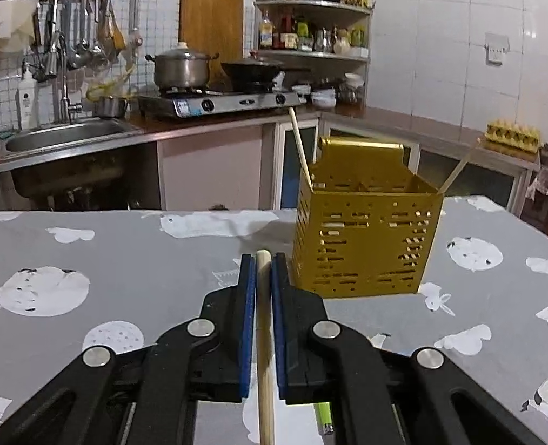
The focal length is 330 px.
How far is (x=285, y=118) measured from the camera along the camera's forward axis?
1.493m

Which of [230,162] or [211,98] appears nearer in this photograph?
[211,98]

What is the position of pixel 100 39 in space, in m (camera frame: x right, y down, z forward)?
(-0.781, -0.801, 1.188)

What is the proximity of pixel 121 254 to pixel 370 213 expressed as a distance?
31.4 cm

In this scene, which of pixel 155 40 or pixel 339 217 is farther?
pixel 155 40

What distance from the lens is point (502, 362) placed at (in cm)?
27.0

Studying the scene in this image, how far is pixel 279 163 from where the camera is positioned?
1578 mm

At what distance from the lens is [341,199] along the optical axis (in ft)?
1.060

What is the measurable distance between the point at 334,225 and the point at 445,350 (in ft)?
0.598

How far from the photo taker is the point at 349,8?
169.9 centimetres

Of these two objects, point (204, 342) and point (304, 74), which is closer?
point (204, 342)

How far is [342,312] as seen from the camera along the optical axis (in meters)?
0.355

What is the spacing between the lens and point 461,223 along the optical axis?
555 mm

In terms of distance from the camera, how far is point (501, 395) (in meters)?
0.233

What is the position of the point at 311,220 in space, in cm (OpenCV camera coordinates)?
(3.7, -0.2, 33.3)

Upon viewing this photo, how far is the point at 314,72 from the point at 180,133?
4.647 ft

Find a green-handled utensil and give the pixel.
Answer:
[323, 414]

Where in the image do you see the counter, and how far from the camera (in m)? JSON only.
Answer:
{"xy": [133, 271], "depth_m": 0.384}

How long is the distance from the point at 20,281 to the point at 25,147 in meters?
0.863

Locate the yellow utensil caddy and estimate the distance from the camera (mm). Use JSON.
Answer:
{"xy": [365, 238], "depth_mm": 346}
